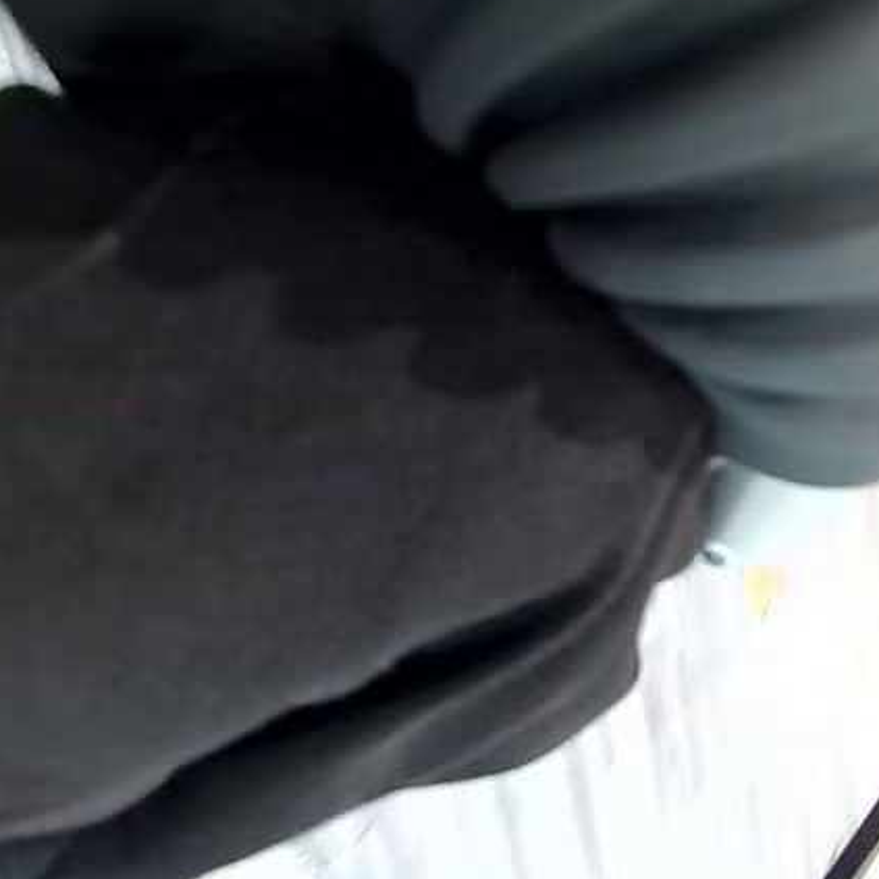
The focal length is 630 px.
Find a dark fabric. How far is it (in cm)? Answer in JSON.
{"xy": [233, 499], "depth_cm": 6.9}
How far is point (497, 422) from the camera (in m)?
0.08
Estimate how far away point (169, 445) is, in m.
0.07
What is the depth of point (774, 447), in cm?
8.8
